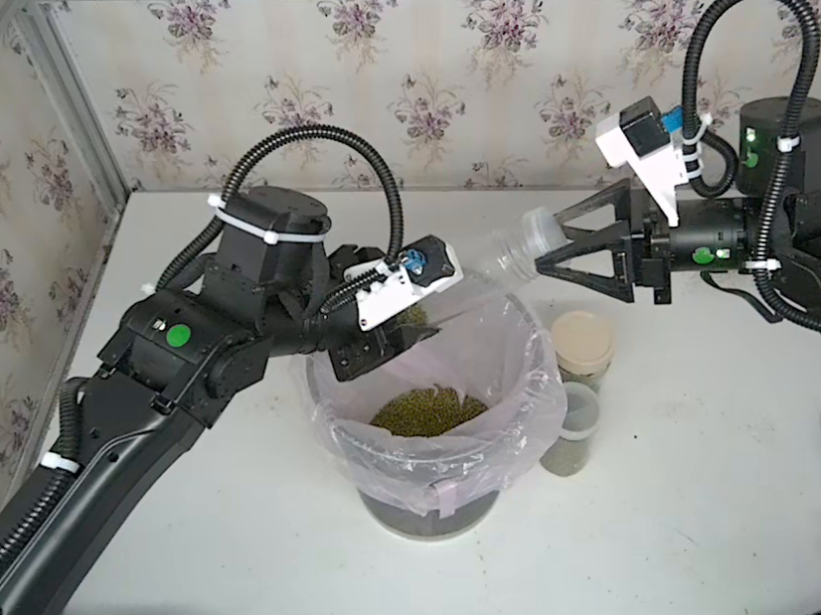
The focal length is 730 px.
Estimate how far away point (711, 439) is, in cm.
95.0
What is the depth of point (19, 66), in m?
0.995
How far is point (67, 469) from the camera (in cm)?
41.5
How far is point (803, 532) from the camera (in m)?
0.877
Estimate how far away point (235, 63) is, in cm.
108.9
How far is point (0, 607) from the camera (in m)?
0.384
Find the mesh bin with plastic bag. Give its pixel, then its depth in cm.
(430, 435), 66.1 cm
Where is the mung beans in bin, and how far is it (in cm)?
(423, 412), 93.3 cm
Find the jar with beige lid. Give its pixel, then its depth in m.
(584, 352), 0.856 m
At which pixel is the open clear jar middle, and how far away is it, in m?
(567, 457), 0.903 m
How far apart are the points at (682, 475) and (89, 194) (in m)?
0.989
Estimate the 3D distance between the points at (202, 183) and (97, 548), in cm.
89.6
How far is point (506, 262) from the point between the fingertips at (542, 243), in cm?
3.8
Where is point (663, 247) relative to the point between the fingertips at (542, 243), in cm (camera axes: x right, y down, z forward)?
7.8, 0.5, -7.8
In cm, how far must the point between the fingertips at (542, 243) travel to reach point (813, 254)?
20.7
